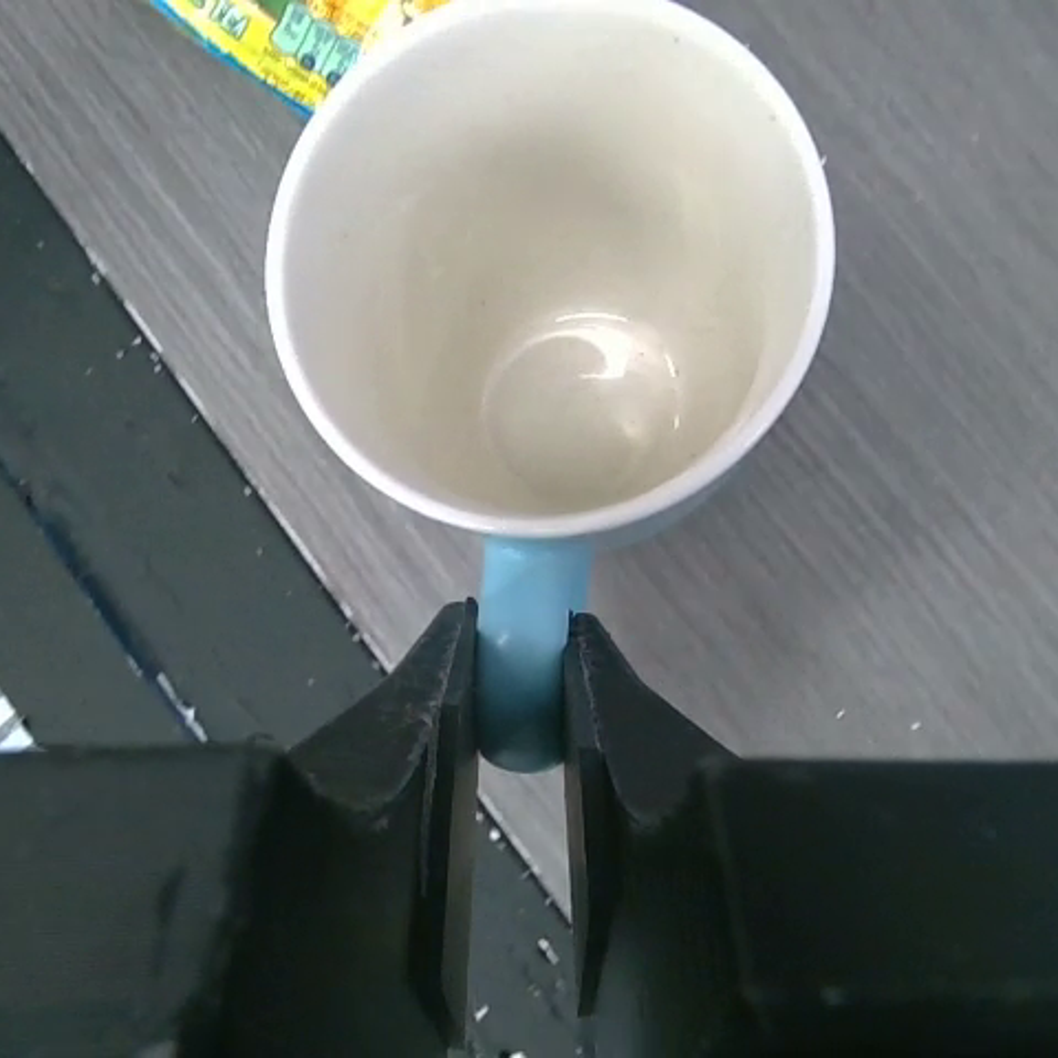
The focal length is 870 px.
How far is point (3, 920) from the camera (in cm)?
3.1
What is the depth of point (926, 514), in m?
0.215
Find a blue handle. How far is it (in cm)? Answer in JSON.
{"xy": [534, 578], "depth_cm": 13.0}
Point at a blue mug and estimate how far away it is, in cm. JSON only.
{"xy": [549, 263], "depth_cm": 18.5}
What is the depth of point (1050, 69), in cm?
20.3
